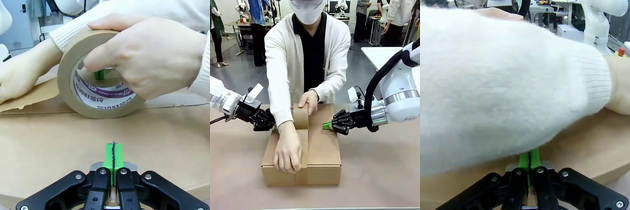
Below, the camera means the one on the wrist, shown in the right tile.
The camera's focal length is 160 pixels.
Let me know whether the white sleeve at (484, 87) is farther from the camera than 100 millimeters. no
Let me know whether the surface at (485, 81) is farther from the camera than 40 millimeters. yes
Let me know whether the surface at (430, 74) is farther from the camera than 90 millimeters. no
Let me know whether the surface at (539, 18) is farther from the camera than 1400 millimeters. yes
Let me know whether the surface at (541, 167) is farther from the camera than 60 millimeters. yes
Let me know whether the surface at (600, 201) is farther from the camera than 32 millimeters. yes
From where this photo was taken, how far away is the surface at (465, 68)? 68 millimeters
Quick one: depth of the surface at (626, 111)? 173 millimeters
